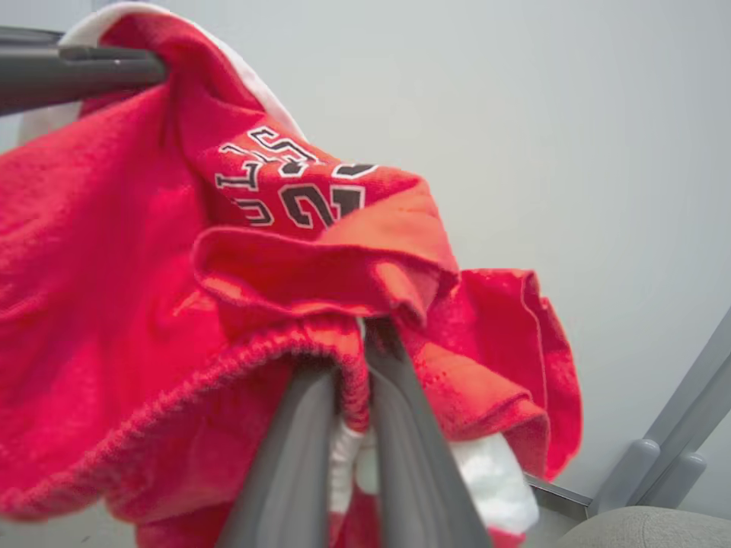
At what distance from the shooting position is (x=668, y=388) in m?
0.563

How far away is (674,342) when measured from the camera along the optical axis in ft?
1.775

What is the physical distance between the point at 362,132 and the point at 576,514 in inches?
31.20

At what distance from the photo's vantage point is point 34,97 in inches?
3.93

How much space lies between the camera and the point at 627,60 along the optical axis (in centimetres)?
45.0

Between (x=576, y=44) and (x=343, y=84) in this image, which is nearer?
(x=576, y=44)

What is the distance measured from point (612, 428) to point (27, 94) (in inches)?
30.15

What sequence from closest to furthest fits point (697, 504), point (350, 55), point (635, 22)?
point (635, 22) < point (350, 55) < point (697, 504)

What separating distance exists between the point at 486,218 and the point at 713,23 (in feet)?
1.071

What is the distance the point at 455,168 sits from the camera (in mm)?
546

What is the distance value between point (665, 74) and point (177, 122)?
554 millimetres

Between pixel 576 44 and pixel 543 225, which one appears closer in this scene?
pixel 576 44

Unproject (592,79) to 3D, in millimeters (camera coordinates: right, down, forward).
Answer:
(278, -239, 466)

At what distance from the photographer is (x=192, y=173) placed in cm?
14.1

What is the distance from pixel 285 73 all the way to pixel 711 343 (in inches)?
28.52

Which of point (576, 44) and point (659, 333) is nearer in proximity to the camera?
point (576, 44)

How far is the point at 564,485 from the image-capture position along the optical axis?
666 mm

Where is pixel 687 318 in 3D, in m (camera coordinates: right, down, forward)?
(0.441, 0.061, 0.526)

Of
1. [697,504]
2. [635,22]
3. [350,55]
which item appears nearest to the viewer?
[635,22]

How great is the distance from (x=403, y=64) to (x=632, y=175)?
0.332 metres

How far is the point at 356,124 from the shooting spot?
1.838ft

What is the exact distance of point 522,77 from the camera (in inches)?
19.06

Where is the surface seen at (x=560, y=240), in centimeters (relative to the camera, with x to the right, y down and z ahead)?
(27.3, -4.8, 54.1)
